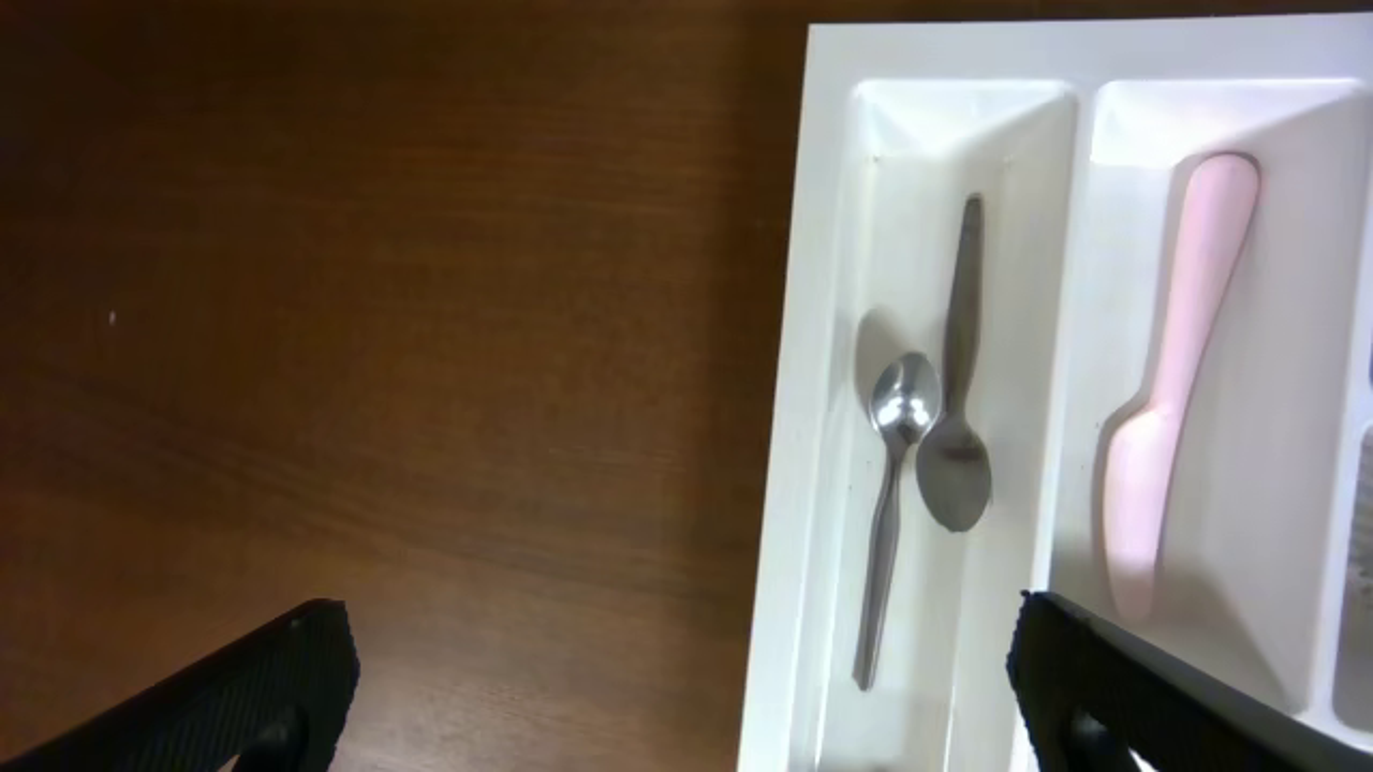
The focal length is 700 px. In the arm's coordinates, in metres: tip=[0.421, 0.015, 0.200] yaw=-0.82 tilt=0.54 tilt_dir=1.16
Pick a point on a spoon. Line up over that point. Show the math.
Spoon: pixel (904, 408)
Spot straight below the gripper: (787, 497)
Gap right in the picture ≈ 0.041 m
Gap up in the picture ≈ 0.033 m
Picture right, in the arm's axes = (cos(yaw), sin(yaw)) = (cos(-0.82), sin(-0.82)) = (0.682, -0.731)
Picture up, in the arm's axes = (-sin(yaw), cos(yaw)) = (0.731, 0.682)
Move = gap right × picture right + gap up × picture up = 0.041 × (0.682, -0.731) + 0.033 × (0.731, 0.682) = (0.052, -0.007) m
Target = tip + move = (0.421, 0.015) + (0.052, -0.007) = (0.473, 0.008) m
Distance to move = √(0.052² + (-0.007)²) = 0.052 m
Already lined up (within 0.02 m)? 0.052 ≥ 0.02, so no
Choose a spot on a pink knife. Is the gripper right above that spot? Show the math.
Pink knife: pixel (1223, 185)
Spot straight below the gripper: (787, 497)
Gap right in the picture ≈ 0.155 m
Gap up in the picture ≈ 0.114 m
Picture right, in the arm's axes = (cos(yaw), sin(yaw)) = (cos(-0.82), sin(-0.82)) = (0.682, -0.731)
Picture up, in the arm's axes = (-sin(yaw), cos(yaw)) = (0.731, 0.682)
Move = gap right × picture right + gap up × picture up = 0.155 × (0.682, -0.731) + 0.114 × (0.731, 0.682) = (0.189, -0.036) m
Target = tip + move = (0.421, 0.015) + (0.189, -0.036) = (0.610, -0.021) m
Distance to move = √(0.189² + (-0.036)²) = 0.192 m
Lined up (within 0.02 m)? 0.192 ≥ 0.02, so no
